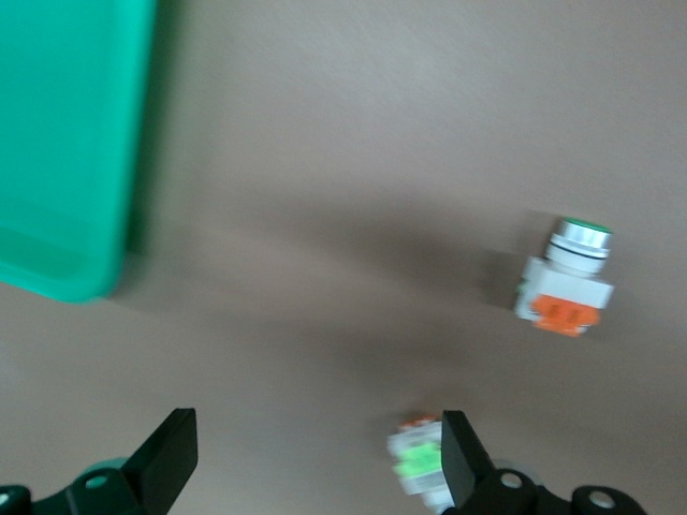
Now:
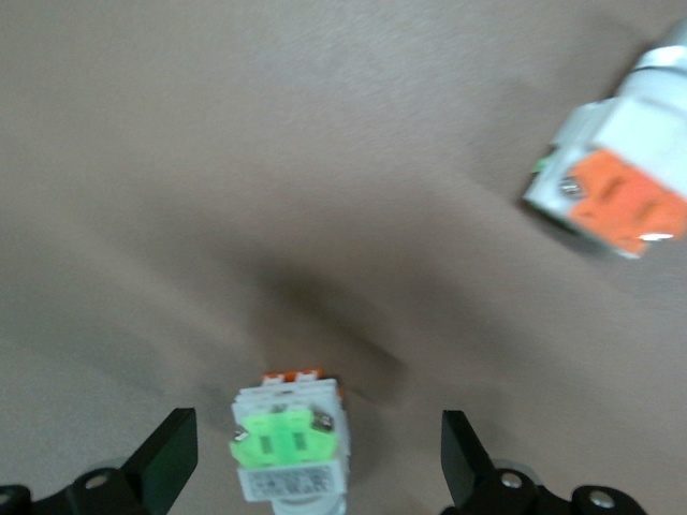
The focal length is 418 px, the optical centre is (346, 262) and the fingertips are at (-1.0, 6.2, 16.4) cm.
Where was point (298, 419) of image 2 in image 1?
[429, 447]
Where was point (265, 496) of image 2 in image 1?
[423, 490]
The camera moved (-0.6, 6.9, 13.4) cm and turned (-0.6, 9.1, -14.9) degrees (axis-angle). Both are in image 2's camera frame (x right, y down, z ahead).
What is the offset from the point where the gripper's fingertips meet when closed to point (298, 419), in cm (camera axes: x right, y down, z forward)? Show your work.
In image 1: (429, 447)
Lens distortion: small
With the camera's turn undone = (429, 447) rotated by (0.6, -9.1, 14.9) degrees = (313, 446)
Shift in y = 446 − 419 = 27 px
Pixels from centre = 446 − 262 = 184 px
Depth = (focal length × move down − pixels from centre × move ahead) / shift = (418 × 6.9 − 184 × 13.4) / 27 = (2884.2 − 2465.6) / 27 = 418.6 / 27 = 15.5 cm
Right of the camera = (x − centre x) × depth / focal length = (298 − 346) × 15.5 / 418 = -1.8 cm
Down from the camera = (y − centre y) × depth / focal length = (419 − 262) × 15.5 / 418 = 5.8 cm
From the fingertips = (right, down, depth) − fingertips = (-1.8, 5.8, 15.5) − (-1.0, 6.2, 16.4) = (-0.8, -0.4, -0.9) cm
Between the fingers? yes
